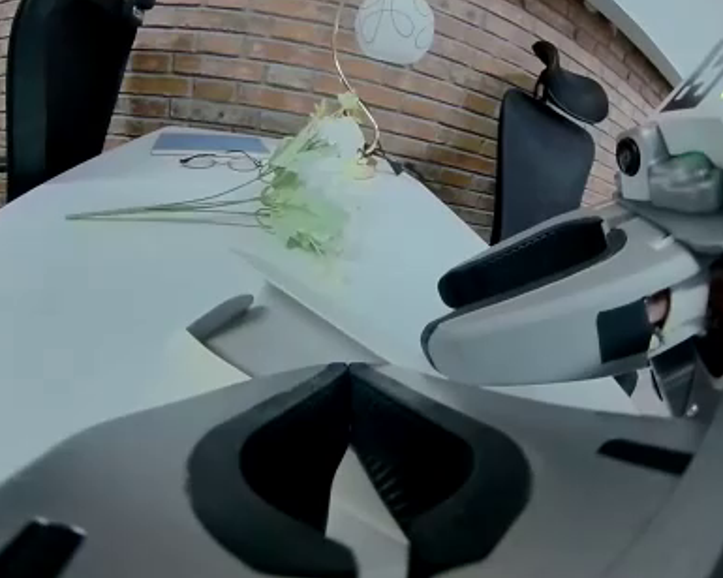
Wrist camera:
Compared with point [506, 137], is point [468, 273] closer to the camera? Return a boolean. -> true
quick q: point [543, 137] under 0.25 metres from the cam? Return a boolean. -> false
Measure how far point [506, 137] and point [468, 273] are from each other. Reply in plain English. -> Point [506, 137] and point [468, 273] are 0.577 metres apart.
